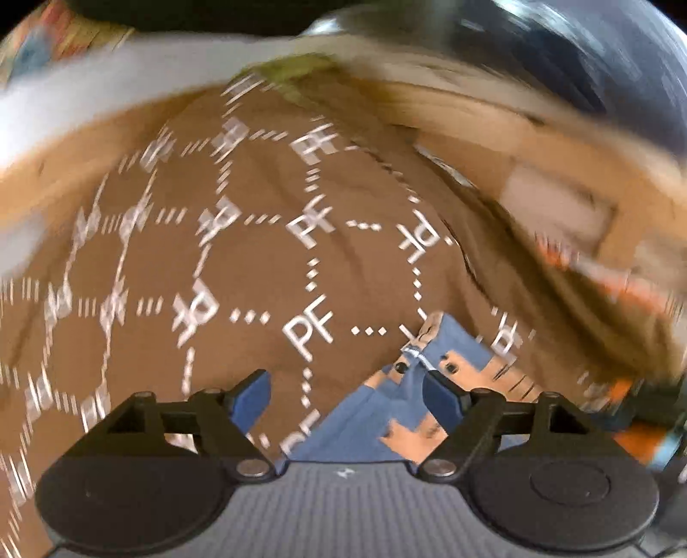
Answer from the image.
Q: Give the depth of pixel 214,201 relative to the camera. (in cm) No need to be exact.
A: 22 cm.
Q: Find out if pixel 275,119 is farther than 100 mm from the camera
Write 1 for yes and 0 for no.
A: 1
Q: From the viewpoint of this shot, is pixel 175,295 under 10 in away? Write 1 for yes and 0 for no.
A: 1
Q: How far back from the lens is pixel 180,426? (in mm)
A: 79 mm.
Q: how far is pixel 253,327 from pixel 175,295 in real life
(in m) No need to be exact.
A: 0.06 m.
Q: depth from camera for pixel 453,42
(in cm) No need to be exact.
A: 24 cm.
